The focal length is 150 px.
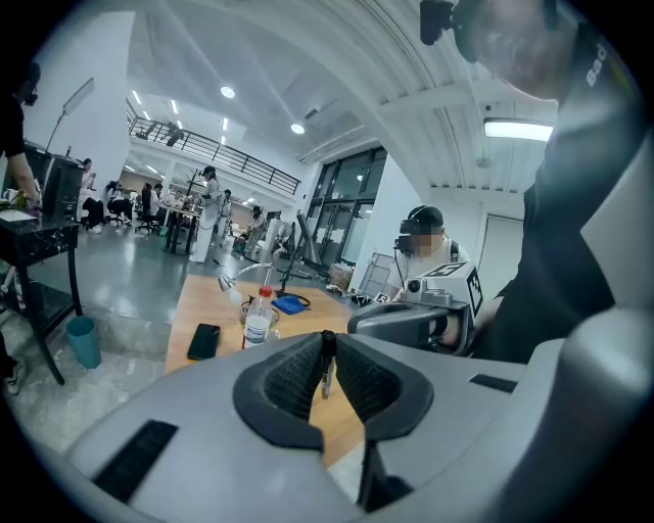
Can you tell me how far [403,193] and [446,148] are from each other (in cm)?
153.9

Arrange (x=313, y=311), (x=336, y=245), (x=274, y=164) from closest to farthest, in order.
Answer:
(x=313, y=311), (x=336, y=245), (x=274, y=164)

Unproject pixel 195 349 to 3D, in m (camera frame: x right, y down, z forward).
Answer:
(-0.353, 0.242, 0.305)

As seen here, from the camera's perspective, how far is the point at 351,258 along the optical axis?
4.250 meters

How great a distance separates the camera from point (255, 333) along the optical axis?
35.3cm

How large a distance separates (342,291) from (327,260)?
1.587 meters

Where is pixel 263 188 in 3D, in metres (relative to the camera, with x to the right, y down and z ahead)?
(-2.485, -2.809, 5.462)

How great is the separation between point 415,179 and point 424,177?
12.72 inches

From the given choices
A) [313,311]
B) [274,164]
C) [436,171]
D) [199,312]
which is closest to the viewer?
[199,312]

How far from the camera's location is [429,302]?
0.547ft

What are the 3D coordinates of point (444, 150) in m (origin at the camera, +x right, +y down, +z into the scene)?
(1.661, -1.558, 1.596)

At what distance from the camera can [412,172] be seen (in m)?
2.078

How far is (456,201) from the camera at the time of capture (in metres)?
2.288

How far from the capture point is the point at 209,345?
0.345 m

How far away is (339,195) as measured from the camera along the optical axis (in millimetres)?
4992

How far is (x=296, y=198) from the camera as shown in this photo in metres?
6.171

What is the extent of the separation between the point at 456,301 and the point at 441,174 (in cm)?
311.9

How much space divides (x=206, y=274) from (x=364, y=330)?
2.495 metres

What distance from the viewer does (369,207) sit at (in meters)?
4.142

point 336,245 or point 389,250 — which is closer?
point 389,250

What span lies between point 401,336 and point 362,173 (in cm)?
530.5

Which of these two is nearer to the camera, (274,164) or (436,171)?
(436,171)

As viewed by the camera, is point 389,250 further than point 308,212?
No
